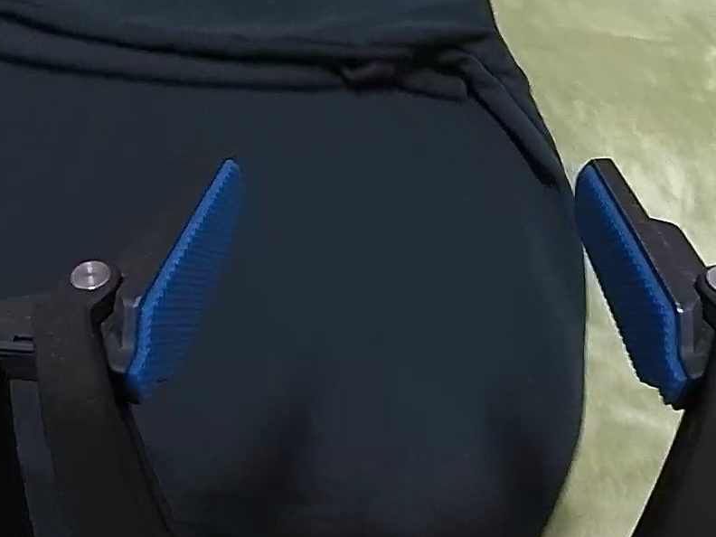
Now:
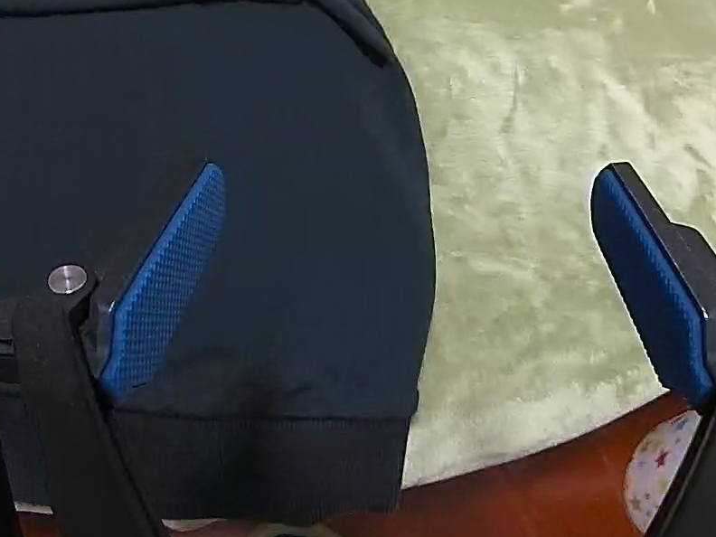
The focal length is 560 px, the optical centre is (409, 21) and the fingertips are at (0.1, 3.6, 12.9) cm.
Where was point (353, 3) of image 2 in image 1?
[523, 108]
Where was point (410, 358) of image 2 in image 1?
[539, 516]
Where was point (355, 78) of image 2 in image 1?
[521, 198]
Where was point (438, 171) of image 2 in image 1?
[596, 309]
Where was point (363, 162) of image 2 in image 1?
[522, 300]
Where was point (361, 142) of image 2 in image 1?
[521, 276]
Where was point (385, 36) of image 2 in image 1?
[555, 149]
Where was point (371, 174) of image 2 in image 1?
[528, 315]
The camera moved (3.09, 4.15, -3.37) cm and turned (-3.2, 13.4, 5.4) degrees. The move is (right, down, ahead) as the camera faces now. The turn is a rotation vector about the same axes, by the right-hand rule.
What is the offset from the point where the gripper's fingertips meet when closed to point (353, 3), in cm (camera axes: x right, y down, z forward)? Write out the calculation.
Same point in image 1: (523, 108)
Lens distortion: small
Corrected for the turn = (523, 108) rotated by (3.2, -13.4, -5.4) degrees = (396, 70)
Shift in y = 70 - 3 = 67 px
Pixels from centre = 70 - 21 = 49 px
Depth = (focal length · move down - pixels from centre · move ahead) / shift = (560 · 4.15 - 49 · (-3.37)) / 67 = (2324 - (-165.13)) / 67 = 2489.13 / 67 = 37.2 cm
Right of the camera = (x - centre x) · depth / focal length = (353 - 409) · 37.2 / 560 = -3.7 cm
Down from the camera = (y - centre y) · depth / focal length = (3 - 21) · 37.2 / 560 = -1.2 cm
From the fingertips = (right, down, depth) - fingertips = (-3.7, -1.2, 37.2) - (0.1, 3.6, 12.9) = (-3.8, -4.8, 24.3) cm
Would the fingertips close on that exact spot? no
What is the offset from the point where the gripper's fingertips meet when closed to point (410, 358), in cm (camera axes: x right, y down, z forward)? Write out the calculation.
Same point in image 1: (539, 516)
Lens distortion: too large to triangulate
Depth by eye ≈ 20.6 cm
Right of the camera ≈ 0.1 cm
Down from the camera ≈ 14.3 cm
From the fingertips = (right, down, depth) - fingertips = (0.1, 14.3, 20.6) - (0.1, 3.6, 12.9) = (0.0, 10.7, 7.7) cm
Would the fingertips close on that exact spot? no
